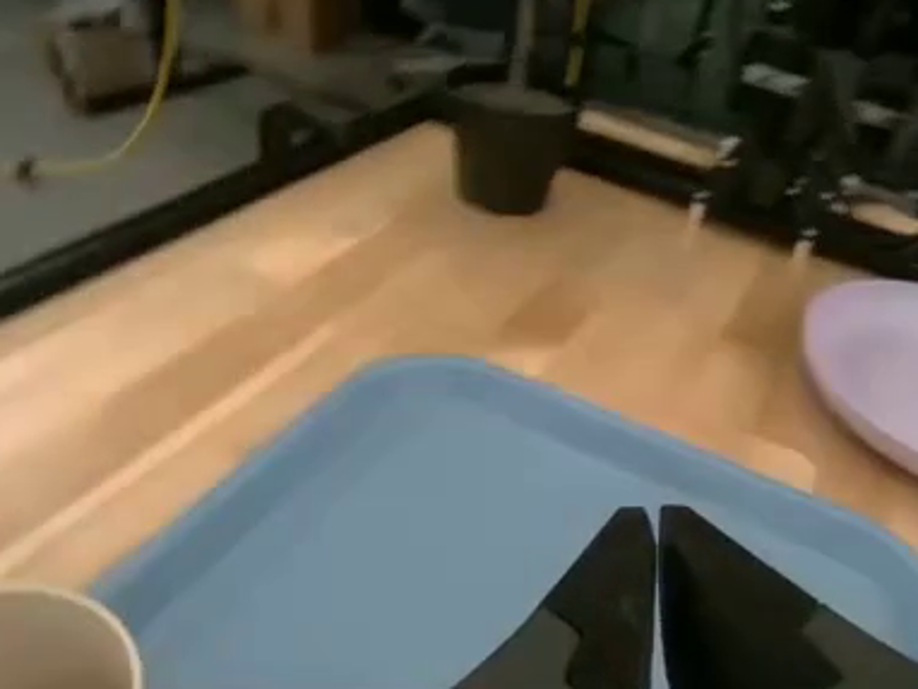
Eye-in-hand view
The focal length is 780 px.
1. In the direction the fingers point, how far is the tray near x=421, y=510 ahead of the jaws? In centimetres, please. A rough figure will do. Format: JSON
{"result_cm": 26}
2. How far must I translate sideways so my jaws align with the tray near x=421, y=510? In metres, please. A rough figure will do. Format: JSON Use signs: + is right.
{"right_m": -0.09}
